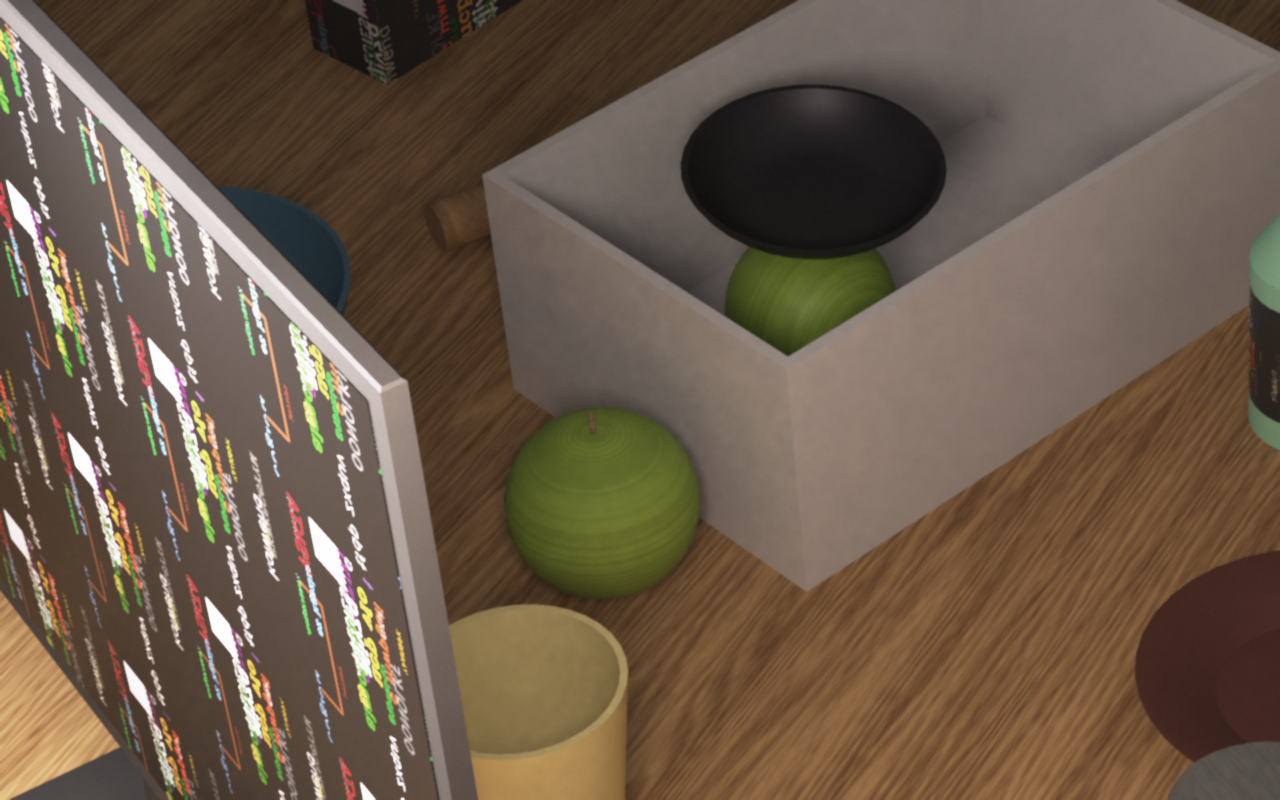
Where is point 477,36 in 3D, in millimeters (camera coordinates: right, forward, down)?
(-84, 1954, -188)

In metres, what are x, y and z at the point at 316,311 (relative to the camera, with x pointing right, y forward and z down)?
(-0.086, 0.998, -0.023)

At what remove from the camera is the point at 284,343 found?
102.3cm

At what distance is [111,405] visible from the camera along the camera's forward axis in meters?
1.22

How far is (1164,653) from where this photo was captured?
1524mm

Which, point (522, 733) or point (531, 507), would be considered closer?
point (522, 733)

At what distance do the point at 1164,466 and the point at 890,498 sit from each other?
4.95 inches

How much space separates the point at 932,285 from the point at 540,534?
7.57 inches

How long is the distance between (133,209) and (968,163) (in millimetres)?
785

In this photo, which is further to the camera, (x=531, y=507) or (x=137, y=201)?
(x=531, y=507)

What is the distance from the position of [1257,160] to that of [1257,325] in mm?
98

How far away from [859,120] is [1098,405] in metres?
0.17

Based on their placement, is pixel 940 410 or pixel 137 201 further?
pixel 940 410

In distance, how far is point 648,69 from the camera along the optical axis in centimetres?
191.5

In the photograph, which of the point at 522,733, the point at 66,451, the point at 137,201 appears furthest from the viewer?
the point at 522,733

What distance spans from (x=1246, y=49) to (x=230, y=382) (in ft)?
2.35

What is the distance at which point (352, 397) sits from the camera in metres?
0.99

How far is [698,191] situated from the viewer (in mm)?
1651

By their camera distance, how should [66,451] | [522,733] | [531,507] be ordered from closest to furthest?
1. [66,451]
2. [522,733]
3. [531,507]

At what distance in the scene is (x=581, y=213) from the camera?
66.54 inches

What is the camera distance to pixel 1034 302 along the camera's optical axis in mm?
1610

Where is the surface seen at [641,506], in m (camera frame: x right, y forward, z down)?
(0.001, 1.555, 0.044)

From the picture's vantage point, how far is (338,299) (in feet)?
5.62
